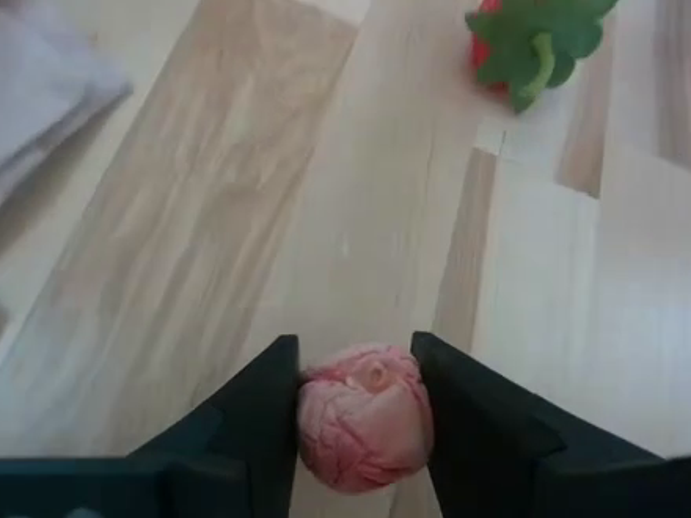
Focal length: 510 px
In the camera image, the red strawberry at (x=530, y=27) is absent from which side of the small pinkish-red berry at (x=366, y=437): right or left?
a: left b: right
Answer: a
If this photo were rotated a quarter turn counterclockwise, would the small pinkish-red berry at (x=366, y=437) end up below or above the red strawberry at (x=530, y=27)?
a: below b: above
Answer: a
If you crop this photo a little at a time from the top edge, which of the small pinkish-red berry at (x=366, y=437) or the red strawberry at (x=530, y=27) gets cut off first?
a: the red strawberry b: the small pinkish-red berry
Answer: a
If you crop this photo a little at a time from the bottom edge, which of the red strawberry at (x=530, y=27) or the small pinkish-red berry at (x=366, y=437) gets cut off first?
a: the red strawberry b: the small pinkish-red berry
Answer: b
